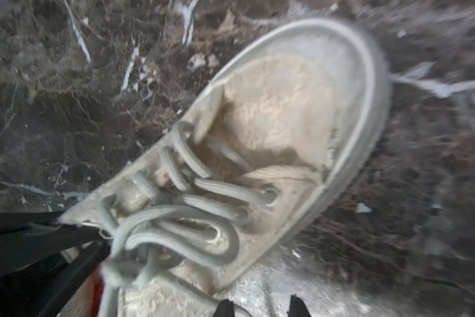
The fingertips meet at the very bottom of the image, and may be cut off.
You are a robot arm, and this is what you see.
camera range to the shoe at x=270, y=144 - 11 centimetres
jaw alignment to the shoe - 1 centimetre to the right, 5 centimetres up
